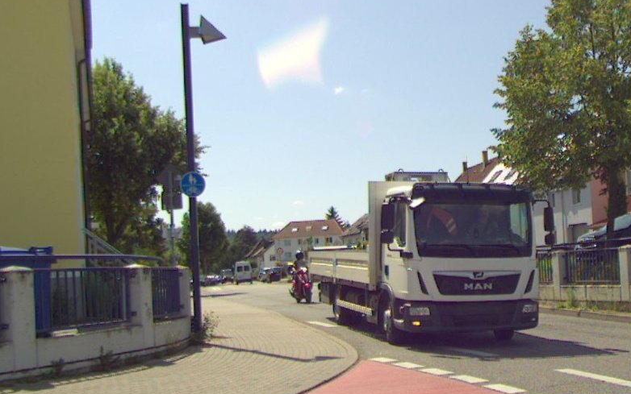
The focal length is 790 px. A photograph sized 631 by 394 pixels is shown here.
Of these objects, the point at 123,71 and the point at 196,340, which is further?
the point at 123,71

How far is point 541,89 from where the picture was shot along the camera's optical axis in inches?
794

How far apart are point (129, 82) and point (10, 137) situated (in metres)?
33.2

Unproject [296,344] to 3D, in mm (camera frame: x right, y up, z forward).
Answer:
(-260, -2183, 12239)

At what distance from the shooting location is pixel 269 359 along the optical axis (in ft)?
34.9

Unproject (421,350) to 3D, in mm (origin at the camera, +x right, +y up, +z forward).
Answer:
(1506, -2083, 11007)

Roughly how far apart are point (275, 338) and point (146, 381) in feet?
14.7

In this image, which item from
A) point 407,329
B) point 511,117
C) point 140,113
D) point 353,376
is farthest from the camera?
point 140,113

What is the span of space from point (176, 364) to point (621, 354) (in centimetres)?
584

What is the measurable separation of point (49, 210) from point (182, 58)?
4.45 metres

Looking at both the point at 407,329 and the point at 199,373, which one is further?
the point at 407,329

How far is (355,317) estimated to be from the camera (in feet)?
55.7

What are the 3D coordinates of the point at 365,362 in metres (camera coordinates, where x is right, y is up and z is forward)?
(0.65, -2.03, 10.03)

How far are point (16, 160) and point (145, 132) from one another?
3042 centimetres

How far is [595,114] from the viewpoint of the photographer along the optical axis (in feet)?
72.5

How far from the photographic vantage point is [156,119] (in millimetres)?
46509

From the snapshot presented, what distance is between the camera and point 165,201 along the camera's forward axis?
16304mm

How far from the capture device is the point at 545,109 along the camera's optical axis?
22429 millimetres

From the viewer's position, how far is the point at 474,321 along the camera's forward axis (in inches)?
479

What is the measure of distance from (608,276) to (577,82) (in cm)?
470

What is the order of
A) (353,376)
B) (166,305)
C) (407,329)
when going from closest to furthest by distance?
(353,376) < (166,305) < (407,329)

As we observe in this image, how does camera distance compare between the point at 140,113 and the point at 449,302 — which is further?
the point at 140,113

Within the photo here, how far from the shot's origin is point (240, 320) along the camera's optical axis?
1691 cm
